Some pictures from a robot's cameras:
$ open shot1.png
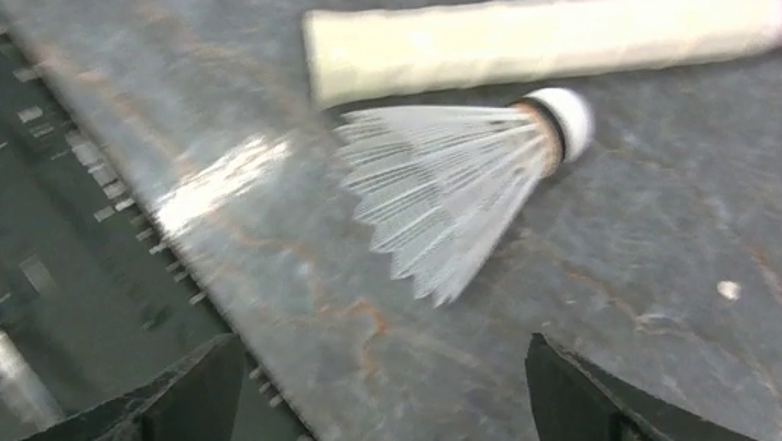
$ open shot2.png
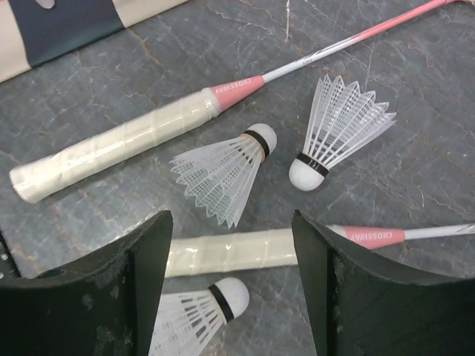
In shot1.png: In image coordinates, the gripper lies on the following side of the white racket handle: left.
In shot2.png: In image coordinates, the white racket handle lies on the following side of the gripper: left.
